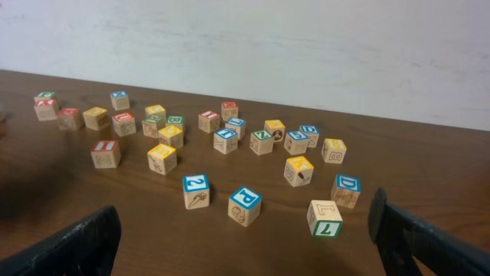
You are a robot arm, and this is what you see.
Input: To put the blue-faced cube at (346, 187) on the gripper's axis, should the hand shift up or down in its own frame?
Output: Down
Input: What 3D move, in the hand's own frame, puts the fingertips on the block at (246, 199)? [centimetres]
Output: Right 0.3 cm, then down 11.8 cm, then forward 16.4 cm
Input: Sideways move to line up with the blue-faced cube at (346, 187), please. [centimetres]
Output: Right 13.5 cm
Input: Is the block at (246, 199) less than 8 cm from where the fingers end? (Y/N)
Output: N
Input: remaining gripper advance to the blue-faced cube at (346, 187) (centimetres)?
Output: 19.8 cm
